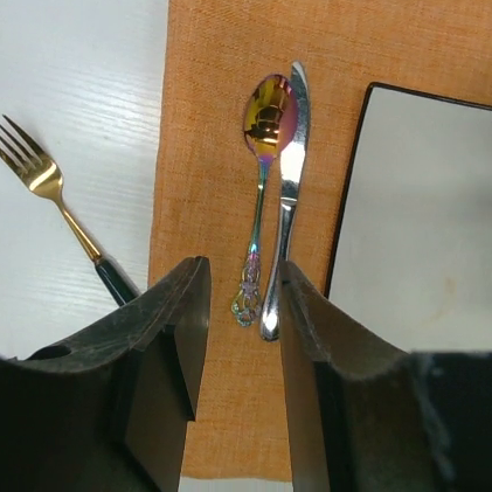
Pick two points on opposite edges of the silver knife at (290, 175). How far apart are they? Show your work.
Actual size ≈ 18.4 cm
Edges: (270, 341), (303, 70)
Size in pixels = sqrt((303 - 270)^2 + (341 - 70)^2) = 273 px
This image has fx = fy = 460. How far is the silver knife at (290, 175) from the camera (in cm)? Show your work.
Distance from the camera = focal length * actual size / size in pixels = 460 * 18.4 / 273 = 31.0 cm
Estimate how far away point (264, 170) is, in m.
0.304
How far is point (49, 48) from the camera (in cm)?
29.0
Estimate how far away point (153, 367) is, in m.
0.076
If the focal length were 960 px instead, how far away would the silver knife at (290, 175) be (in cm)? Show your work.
Distance from the camera = focal length * actual size / size in pixels = 960 * 18.4 / 273 = 64.7 cm
